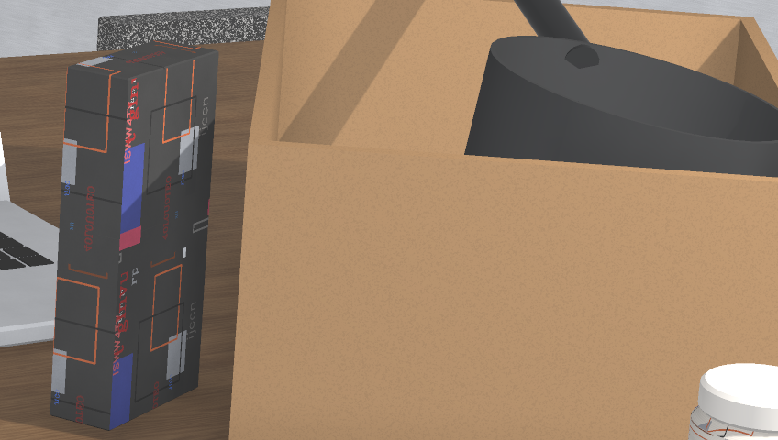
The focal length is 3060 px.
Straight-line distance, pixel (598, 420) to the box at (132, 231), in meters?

0.26m

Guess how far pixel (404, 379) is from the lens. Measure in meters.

1.55m

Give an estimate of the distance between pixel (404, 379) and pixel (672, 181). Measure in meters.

0.17m

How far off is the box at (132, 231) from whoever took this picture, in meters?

1.58m

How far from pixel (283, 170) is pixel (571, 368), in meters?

0.18m

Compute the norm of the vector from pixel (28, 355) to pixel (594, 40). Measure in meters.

0.43m

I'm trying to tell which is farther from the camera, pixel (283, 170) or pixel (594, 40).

pixel (594, 40)

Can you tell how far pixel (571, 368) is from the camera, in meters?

1.55m

